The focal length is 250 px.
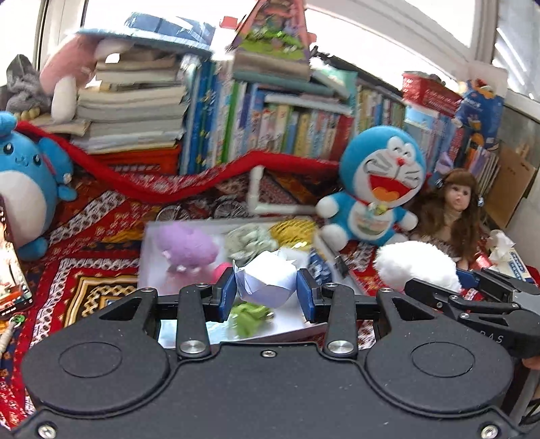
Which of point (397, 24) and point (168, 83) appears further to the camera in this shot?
point (397, 24)

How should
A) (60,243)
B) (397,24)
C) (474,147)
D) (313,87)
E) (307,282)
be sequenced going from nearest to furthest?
(307,282) < (60,243) < (313,87) < (397,24) < (474,147)

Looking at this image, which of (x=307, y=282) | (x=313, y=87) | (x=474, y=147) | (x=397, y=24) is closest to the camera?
(x=307, y=282)

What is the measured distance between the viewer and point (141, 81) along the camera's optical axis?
34.5 centimetres

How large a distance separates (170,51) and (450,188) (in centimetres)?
64.0

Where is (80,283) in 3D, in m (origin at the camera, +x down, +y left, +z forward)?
(0.104, 0.276, 0.284)

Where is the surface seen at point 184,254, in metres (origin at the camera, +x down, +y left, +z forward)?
(0.050, 0.101, 0.291)

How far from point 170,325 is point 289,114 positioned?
1.472ft

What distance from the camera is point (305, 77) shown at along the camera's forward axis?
47.0cm

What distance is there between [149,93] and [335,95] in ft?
1.259

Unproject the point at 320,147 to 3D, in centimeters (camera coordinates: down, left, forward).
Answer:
(-15.4, -12.2, 56.9)

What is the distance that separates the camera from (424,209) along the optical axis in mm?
515

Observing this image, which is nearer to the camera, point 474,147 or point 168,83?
point 168,83

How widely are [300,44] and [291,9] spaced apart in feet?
0.295

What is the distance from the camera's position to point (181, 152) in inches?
17.56

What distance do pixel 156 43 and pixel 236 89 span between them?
178 millimetres

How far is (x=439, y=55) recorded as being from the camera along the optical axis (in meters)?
0.624

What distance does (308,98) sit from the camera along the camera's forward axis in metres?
0.492

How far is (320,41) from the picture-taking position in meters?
0.581

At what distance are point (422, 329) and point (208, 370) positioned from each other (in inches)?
2.41

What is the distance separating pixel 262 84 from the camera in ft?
1.458

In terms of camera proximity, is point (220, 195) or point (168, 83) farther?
point (220, 195)

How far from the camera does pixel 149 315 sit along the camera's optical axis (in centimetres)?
7.5
